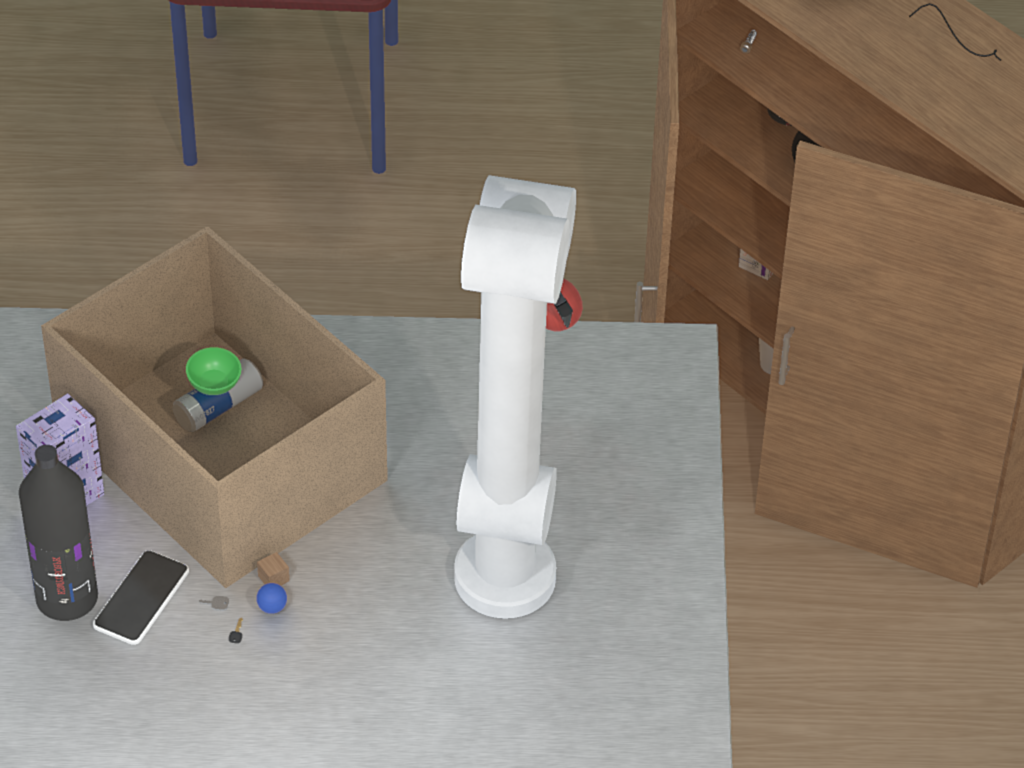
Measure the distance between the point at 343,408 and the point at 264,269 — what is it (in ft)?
5.886

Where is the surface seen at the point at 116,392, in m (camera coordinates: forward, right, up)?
(4.374, -0.551, -0.012)

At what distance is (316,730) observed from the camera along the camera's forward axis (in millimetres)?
4267

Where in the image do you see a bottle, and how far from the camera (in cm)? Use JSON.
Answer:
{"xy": [58, 538], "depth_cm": 424.7}

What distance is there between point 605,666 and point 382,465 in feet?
1.494

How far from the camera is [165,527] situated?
4.485 m

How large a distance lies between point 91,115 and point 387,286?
0.774 meters

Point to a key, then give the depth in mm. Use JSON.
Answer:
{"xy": [217, 603], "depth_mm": 4404}

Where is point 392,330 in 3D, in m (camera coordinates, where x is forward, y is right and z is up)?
(4.758, -0.181, 0.081)

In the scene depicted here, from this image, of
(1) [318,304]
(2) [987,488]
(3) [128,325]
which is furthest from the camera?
(1) [318,304]

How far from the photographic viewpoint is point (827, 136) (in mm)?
5315

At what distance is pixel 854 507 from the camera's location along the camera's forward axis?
5605 mm

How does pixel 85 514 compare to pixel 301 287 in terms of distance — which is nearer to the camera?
pixel 85 514

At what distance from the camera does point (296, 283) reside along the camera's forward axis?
610.0 cm

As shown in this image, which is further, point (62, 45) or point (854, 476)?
point (62, 45)

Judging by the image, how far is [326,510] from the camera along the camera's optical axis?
449.2 centimetres

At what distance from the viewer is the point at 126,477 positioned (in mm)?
4502

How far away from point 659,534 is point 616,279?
1.671 meters

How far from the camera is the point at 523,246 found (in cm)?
392.6
